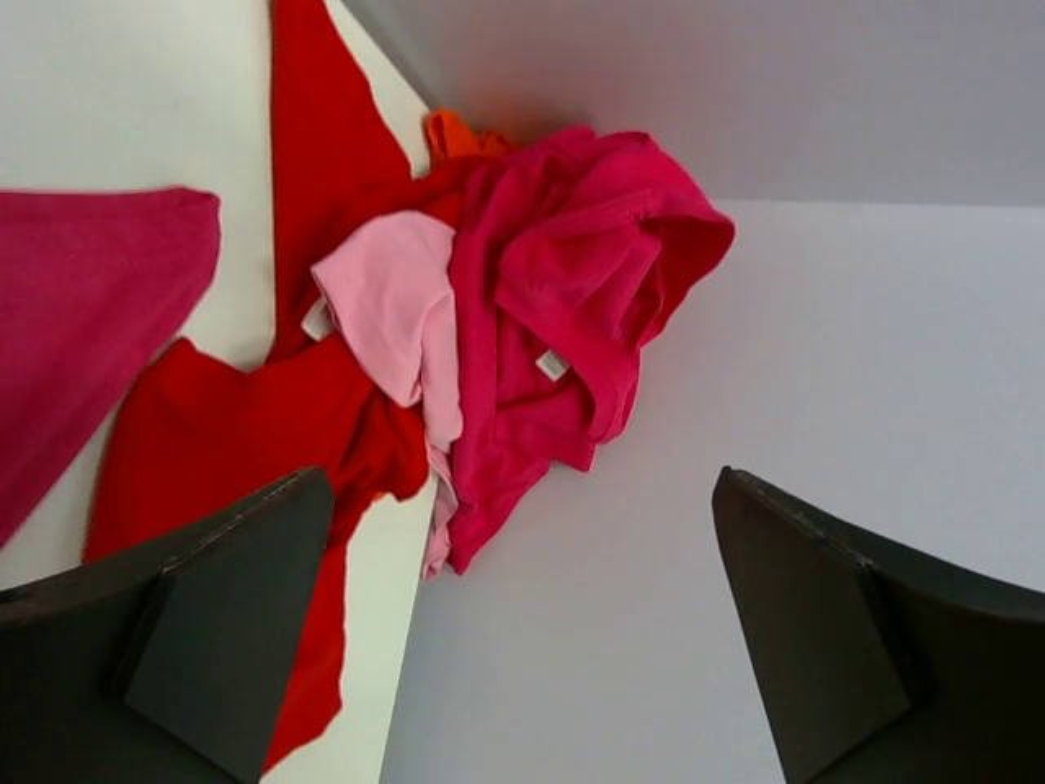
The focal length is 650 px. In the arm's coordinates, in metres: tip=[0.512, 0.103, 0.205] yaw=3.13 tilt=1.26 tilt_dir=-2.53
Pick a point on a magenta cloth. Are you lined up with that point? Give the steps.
Magenta cloth: at (103, 270)
Spot straight below the gripper: (12, 399)
Error right in the image ~ 0.040 m
Error up in the image ~ 0.040 m
Image right, in the arm's axes = (cos(yaw), sin(yaw)) = (cos(3.13), sin(3.13)) = (-1.000, 0.012)
Image up, in the arm's axes = (-sin(yaw), cos(yaw)) = (-0.012, -1.000)
Move = error right * image right + error up * image up = 0.040 * (-1.000, 0.012) + 0.040 * (-0.012, -1.000) = (-0.040, -0.040) m
Target = tip + move = (0.512, 0.103) + (-0.040, -0.040) = (0.472, 0.063) m
Distance to move = sqrt((-0.040)**2 + (-0.040)**2) = 0.057 m
Lined up (within 0.02 m)? 0.057 >= 0.02, so no
